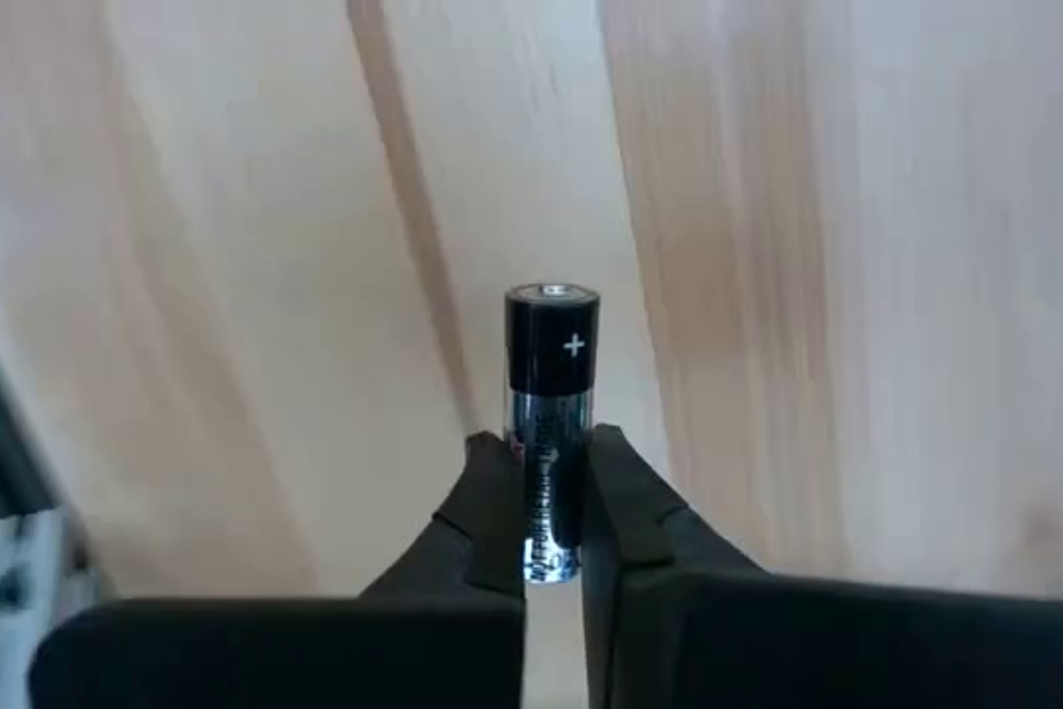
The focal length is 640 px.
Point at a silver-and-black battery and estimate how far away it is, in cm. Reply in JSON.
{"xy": [550, 308], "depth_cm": 9.0}
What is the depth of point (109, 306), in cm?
13.3
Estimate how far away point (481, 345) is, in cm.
13.3
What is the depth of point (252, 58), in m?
0.117
